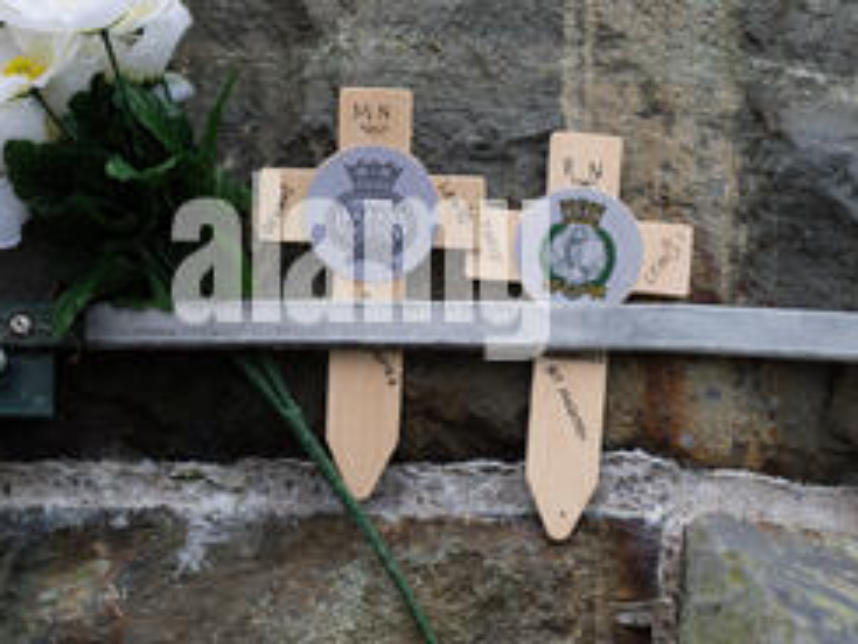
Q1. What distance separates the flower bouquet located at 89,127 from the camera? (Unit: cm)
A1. 106.9 cm

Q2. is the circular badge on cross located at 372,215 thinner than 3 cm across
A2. No

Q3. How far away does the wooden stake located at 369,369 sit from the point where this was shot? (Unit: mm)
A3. 1081 mm

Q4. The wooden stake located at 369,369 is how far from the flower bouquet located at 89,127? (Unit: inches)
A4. 5.4 in

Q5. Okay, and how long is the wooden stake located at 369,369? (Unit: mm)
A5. 152 mm

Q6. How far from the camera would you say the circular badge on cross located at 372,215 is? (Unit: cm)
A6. 108.6 cm

